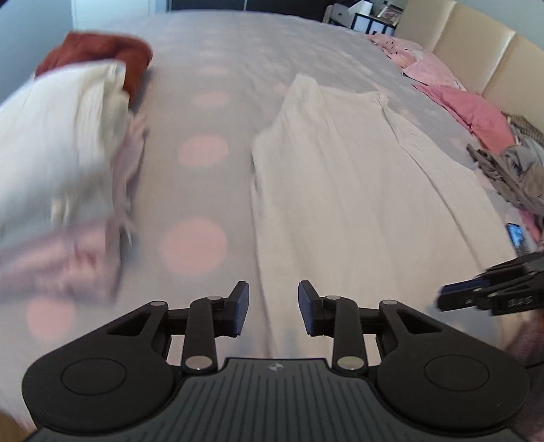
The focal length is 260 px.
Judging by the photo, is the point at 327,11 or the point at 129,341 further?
the point at 327,11

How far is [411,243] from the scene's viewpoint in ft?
1.038

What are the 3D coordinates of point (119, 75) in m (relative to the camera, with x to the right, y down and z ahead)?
(-0.194, -0.185, 0.247)

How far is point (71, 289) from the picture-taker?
0.184m

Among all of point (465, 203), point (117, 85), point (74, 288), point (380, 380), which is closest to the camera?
point (380, 380)

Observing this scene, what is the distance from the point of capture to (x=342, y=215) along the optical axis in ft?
1.052

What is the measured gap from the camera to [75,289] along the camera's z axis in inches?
7.27

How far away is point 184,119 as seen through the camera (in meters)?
0.389

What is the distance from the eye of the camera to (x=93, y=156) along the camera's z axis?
15.9 centimetres

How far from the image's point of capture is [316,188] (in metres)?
0.340

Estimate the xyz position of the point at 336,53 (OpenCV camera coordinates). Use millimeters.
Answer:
(243, -640, 813)

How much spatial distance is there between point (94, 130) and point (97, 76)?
10.4 centimetres

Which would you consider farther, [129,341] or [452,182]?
[452,182]

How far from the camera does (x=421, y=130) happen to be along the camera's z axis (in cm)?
55.4

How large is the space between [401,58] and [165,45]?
3.504 feet

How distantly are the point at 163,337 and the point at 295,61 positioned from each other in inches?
30.81

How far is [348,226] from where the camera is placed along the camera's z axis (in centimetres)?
31.1

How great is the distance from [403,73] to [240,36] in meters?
0.705

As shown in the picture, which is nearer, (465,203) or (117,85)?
(117,85)

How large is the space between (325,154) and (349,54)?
2.524ft

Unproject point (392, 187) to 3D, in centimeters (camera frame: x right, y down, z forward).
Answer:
(19.0, -5.3, 37.7)

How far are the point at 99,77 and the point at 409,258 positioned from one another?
43.3 centimetres

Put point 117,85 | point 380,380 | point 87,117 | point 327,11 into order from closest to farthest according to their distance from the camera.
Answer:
point 380,380
point 87,117
point 117,85
point 327,11
